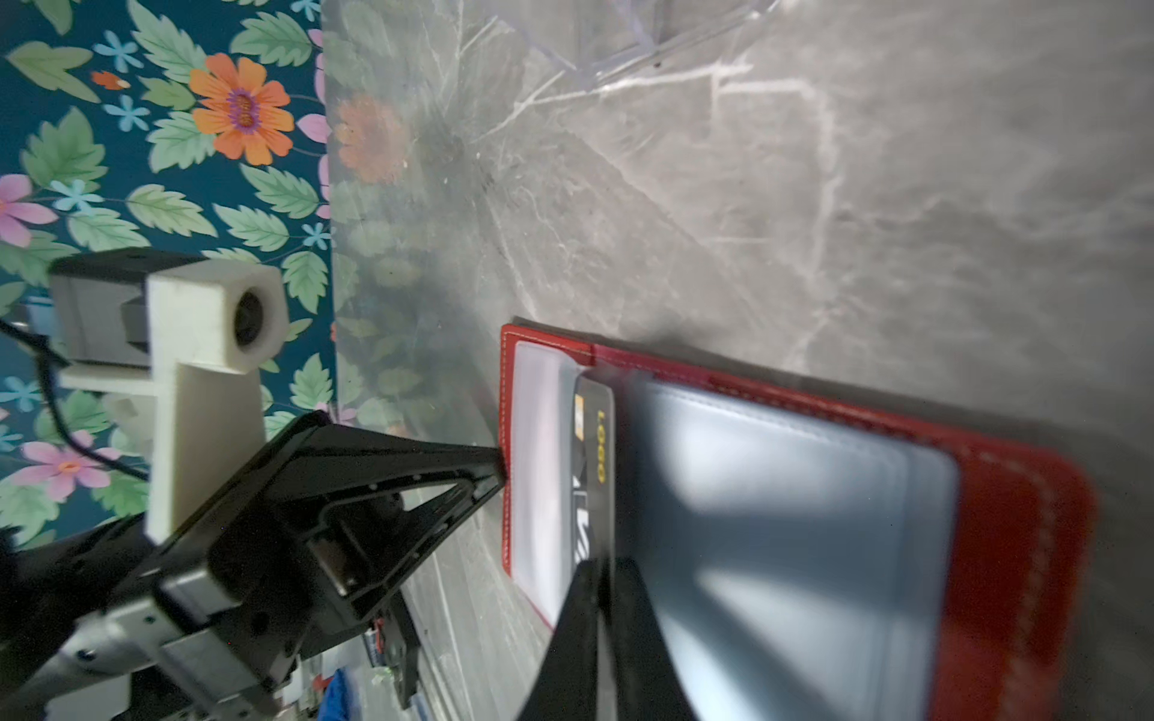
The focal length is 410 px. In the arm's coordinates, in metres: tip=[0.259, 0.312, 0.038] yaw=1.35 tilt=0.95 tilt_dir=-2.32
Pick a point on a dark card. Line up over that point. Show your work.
Dark card: pixel (594, 449)
Spot straight below the gripper: (599, 580)
Gap right in the image ≈ -0.013 m
Gap up in the image ≈ 0.024 m
Image right, in the arm's axes = (cos(yaw), sin(yaw)) = (cos(1.35), sin(1.35)) = (0.219, 0.976)
Image up, in the arm's axes = (-sin(yaw), cos(yaw)) = (-0.976, 0.219)
Move = gap right · image right + gap up · image up = -0.013 · (0.219, 0.976) + 0.024 · (-0.976, 0.219) = (-0.026, -0.007) m
Goal = tip + move = (0.259, 0.312) + (-0.026, -0.007) = (0.233, 0.305) m
Length of the move = √((-0.026)² + (-0.007)²) = 0.027 m
Lined up already (within 0.02 m)? 0.027 ≥ 0.02, so no
